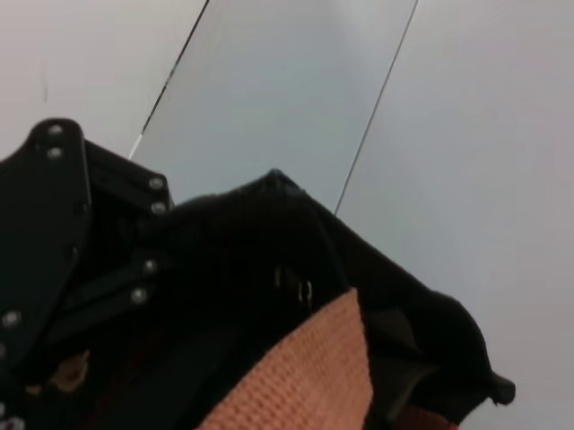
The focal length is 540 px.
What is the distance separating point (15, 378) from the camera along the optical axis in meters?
0.141

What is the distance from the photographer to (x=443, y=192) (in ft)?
1.831

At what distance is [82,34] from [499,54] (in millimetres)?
525

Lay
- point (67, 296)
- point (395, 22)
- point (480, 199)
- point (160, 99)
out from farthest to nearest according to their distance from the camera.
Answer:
point (160, 99), point (395, 22), point (480, 199), point (67, 296)

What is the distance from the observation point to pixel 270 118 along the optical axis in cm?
70.9

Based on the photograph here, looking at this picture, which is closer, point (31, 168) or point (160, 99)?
point (31, 168)

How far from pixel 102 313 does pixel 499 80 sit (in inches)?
20.99

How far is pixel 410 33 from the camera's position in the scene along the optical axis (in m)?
0.655

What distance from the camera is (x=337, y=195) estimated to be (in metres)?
0.616

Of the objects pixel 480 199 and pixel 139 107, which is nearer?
pixel 480 199

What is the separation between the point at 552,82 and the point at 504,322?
245mm

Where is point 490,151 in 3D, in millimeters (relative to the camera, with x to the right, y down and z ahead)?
(198, -65, 550)

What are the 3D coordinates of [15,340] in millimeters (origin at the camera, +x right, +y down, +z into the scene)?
(-69, 31, 137)

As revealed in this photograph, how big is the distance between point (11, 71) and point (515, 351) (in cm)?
64.6

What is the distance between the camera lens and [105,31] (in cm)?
75.2

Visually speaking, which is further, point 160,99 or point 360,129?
point 160,99

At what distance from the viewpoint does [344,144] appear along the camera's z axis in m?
0.639

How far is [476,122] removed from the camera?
569 millimetres

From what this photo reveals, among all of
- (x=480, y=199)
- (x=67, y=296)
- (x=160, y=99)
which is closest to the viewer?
(x=67, y=296)

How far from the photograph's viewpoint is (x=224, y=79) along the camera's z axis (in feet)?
2.545

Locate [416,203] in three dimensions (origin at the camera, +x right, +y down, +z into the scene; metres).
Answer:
(0.129, -0.013, 0.567)

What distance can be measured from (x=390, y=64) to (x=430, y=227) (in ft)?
0.722

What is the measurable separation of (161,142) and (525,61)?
0.485 metres
